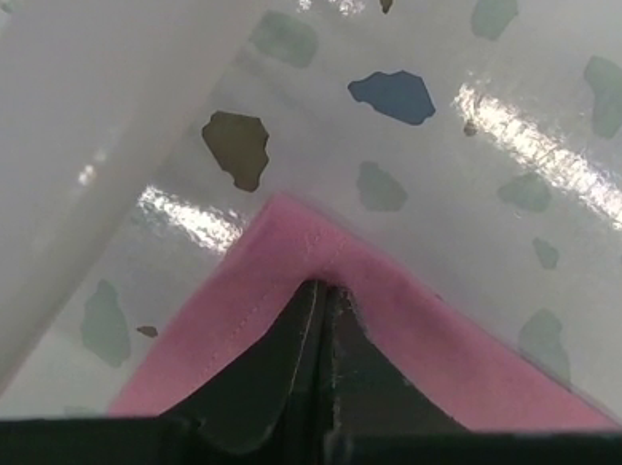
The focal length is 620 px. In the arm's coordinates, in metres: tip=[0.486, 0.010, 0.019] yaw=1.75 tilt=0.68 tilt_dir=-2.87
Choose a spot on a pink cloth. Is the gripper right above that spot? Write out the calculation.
Pink cloth: at (472, 378)
Going straight down, the gripper lands at: (328, 293)
Offset right in the picture ~ 0.036 m
Offset up in the picture ~ -0.021 m
Picture right, in the arm's axes = (cos(yaw), sin(yaw)) = (cos(1.75), sin(1.75)) = (-0.178, 0.984)
Picture up, in the arm's axes = (-sin(yaw), cos(yaw)) = (-0.984, -0.178)
Move = offset right * picture right + offset up * picture up = 0.036 * (-0.178, 0.984) + (-0.021) * (-0.984, -0.178) = (0.014, 0.039) m
New position = tip + move = (0.486, 0.010) + (0.014, 0.039) = (0.500, 0.049) m
Length of the move = sqrt(0.014**2 + 0.039**2) = 0.041 m
Lined up (within 0.02 m)? 0.041 >= 0.02, so no
